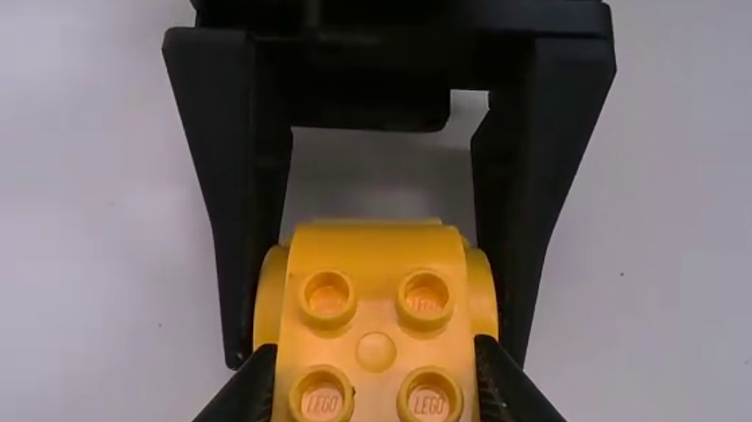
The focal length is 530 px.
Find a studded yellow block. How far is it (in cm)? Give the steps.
Position in the image: (371, 309)
Edges: (276, 360), (473, 360)
Apparent size = 473 - 276 = 197 px
Physical size ≈ 3.1 cm
Depth = focal length · physical size / apparent size = 530 · 3.1 / 197 = 8.3 cm
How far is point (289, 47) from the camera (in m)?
0.121
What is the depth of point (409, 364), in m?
0.082
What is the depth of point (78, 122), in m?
0.189
